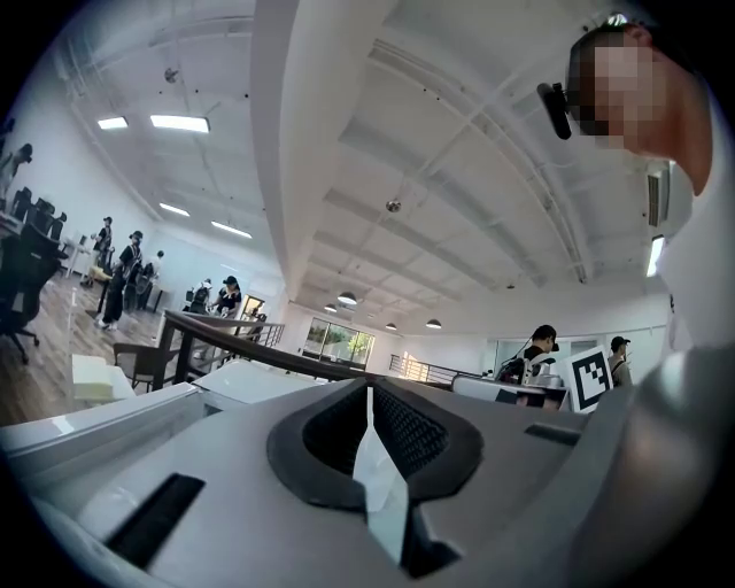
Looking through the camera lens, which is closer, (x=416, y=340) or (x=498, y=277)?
(x=498, y=277)

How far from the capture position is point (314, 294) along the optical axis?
618.1 cm

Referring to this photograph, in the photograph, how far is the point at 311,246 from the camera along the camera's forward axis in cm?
500.8

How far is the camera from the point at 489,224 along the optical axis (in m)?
2.605

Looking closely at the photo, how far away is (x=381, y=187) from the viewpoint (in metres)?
2.749

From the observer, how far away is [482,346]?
472.9 centimetres

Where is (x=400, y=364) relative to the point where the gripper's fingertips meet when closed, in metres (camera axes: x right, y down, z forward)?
(1.064, 2.538, 5.776)

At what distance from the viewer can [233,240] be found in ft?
14.563

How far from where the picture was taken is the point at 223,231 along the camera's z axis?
13.992ft

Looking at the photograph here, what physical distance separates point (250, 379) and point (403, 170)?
8.986ft

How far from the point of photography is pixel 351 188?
2.940 m

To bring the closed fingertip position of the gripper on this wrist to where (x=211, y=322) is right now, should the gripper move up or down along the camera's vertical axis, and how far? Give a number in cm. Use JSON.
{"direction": "down", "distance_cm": 18.1}

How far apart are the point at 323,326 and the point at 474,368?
5195 mm

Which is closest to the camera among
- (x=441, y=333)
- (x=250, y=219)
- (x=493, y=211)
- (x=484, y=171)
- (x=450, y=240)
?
(x=484, y=171)

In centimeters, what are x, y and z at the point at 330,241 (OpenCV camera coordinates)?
(-110.6, -140.5, 459.0)

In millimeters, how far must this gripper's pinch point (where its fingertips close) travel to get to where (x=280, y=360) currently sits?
870

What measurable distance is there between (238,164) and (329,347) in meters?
5.643

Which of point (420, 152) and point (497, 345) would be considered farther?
point (497, 345)

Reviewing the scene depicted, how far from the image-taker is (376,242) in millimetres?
4414

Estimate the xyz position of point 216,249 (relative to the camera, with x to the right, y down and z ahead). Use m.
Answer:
(-4.803, -1.341, 4.268)

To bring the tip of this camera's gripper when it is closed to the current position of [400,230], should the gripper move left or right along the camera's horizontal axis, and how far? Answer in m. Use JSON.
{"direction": "right", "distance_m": 0.643}

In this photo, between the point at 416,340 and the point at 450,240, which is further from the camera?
the point at 416,340

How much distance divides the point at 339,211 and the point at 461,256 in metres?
3.094

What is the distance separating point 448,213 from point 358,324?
15.145ft

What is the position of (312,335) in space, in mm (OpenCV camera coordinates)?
(-1972, 1494, 5682)

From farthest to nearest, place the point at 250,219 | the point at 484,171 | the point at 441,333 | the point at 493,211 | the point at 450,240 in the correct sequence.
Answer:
the point at 441,333
the point at 250,219
the point at 450,240
the point at 493,211
the point at 484,171

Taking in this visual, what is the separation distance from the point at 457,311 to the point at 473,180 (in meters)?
4.628
